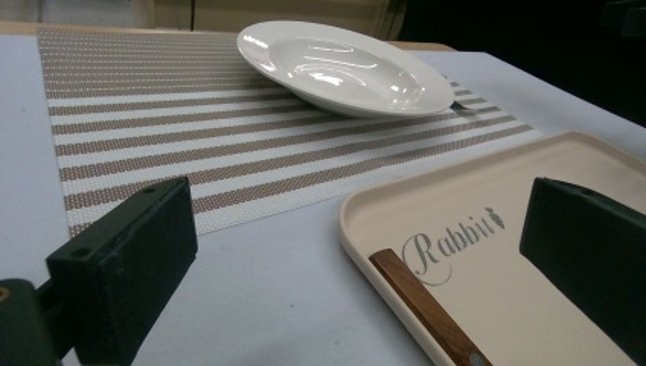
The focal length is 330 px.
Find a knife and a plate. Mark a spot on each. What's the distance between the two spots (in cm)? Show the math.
Knife: pixel (425, 310), depth ≈ 14.5 cm
Plate: pixel (343, 64), depth ≈ 38.3 cm
Offset across the image ≈ 19.4 cm
Depth offset = 38.3 − 14.5 = 23.8 cm
Distance = √(offset across the image² + depth offset²) = √(19.4² + 23.8²) = 30.7 cm
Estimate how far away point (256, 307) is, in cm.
14.5
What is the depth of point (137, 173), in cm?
18.9
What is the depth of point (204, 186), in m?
0.193
